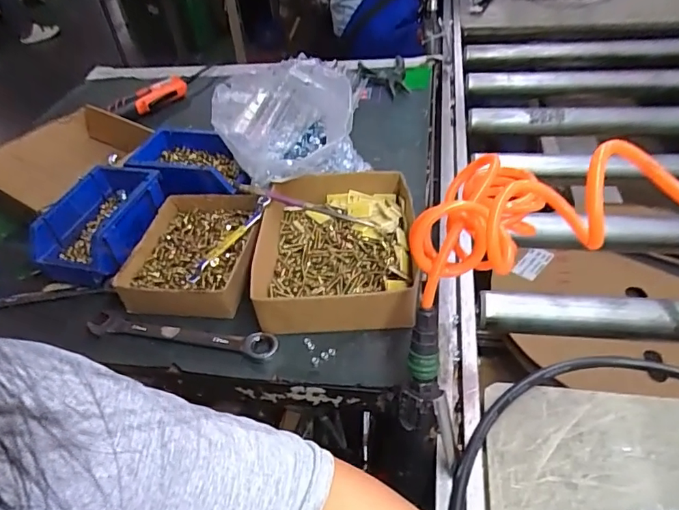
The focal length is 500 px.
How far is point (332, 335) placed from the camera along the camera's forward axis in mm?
519

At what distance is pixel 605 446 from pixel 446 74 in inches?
30.50

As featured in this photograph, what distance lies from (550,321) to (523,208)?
8.58 inches

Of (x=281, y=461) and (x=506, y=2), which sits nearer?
(x=281, y=461)

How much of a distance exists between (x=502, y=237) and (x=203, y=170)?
446 mm

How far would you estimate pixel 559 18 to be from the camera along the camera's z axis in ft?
4.039

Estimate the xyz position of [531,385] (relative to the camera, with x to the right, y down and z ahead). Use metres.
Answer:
(0.183, 0.124, 0.472)

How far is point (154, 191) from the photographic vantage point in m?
0.647

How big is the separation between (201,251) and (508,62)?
33.92 inches

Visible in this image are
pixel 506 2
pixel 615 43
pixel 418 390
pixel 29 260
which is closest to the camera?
pixel 418 390

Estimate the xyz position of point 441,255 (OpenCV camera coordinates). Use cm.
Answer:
(8.1, 0.0, 39.3)

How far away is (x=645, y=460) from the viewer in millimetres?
422

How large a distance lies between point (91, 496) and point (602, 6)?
1414 mm

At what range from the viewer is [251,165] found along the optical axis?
0.628 metres

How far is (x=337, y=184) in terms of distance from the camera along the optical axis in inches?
25.53

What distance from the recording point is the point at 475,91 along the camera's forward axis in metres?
1.017

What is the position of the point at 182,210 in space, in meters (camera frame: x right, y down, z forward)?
(-0.211, -0.060, 0.664)

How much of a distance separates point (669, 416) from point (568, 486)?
0.122 meters

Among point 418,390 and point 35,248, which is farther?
point 35,248

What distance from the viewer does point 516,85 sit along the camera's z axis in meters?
0.993

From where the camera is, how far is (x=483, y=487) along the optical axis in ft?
1.361

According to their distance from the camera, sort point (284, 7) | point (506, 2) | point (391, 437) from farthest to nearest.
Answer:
point (284, 7)
point (506, 2)
point (391, 437)

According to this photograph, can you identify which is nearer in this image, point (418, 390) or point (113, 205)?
point (418, 390)
